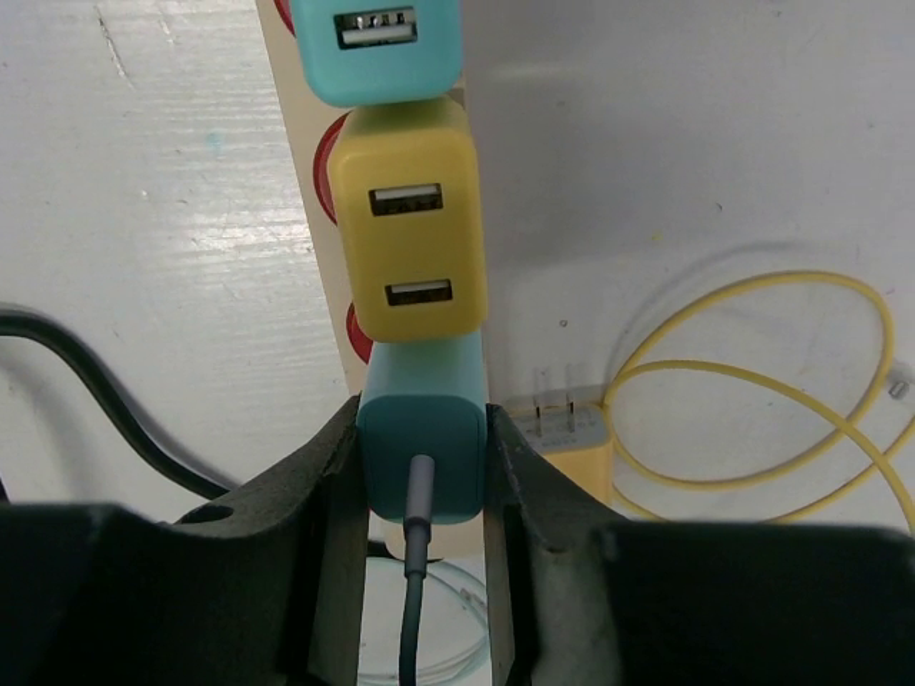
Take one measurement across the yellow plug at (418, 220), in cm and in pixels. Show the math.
True span ≈ 2.4 cm
Edge pixels: (341, 230), (479, 213)
Apparent span = sqrt((479 - 341)^2 + (230 - 213)^2) = 139 px
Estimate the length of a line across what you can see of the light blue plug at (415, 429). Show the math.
True span ≈ 2.7 cm
Edge pixels: (358, 431), (485, 427)
Apparent span = sqrt((485 - 358)^2 + (431 - 427)^2) = 127 px
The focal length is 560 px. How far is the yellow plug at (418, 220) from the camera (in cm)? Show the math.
Distance = focal length * true span / apparent span = 560 * 2.4 / 139 = 9.7 cm
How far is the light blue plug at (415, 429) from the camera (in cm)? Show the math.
Distance = focal length * true span / apparent span = 560 * 2.7 / 127 = 11.9 cm
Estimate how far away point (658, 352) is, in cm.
21.2
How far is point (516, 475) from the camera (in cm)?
9.4
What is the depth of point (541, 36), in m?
0.151
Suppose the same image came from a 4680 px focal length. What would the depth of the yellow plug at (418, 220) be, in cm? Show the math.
Distance = focal length * true span / apparent span = 4680 * 2.4 / 139 = 80.8 cm
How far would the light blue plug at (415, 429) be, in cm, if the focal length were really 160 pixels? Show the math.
Distance = focal length * true span / apparent span = 160 * 2.7 / 127 = 3.4 cm
